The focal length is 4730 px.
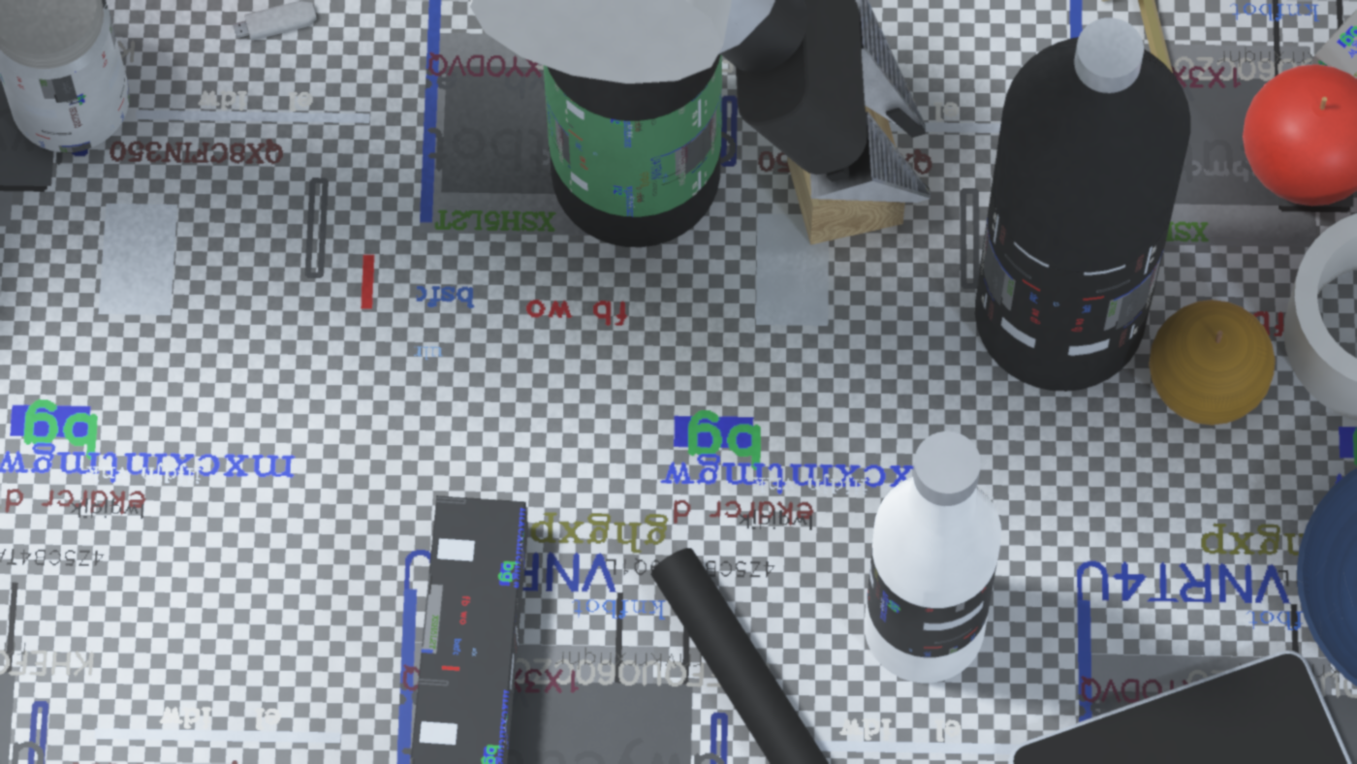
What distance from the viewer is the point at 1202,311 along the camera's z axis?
2363 mm

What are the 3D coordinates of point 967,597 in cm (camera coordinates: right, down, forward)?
(13.7, 10.2, 223.9)

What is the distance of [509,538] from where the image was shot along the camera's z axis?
2.34 meters

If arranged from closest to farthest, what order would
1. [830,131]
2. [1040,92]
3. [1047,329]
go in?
1. [830,131]
2. [1040,92]
3. [1047,329]

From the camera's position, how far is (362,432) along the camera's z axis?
2.40 m

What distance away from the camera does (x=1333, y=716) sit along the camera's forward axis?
92.15 inches

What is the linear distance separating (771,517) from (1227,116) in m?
0.33

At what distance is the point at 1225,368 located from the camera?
234.9 cm

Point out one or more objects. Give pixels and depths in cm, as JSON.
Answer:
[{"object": "plug", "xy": [275, 20], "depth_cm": 247.5}]

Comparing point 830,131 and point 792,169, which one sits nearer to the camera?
point 830,131

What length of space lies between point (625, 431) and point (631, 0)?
56.5 cm

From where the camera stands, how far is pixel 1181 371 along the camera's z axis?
2.35 metres

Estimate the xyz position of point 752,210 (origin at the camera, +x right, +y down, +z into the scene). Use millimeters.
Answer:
(38, -88, 2442)

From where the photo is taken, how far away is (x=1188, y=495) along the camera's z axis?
2384mm

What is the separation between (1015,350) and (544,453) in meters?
0.24

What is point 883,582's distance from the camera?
2247 mm

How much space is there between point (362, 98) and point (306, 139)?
3.6 centimetres

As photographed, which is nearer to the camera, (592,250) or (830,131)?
(830,131)
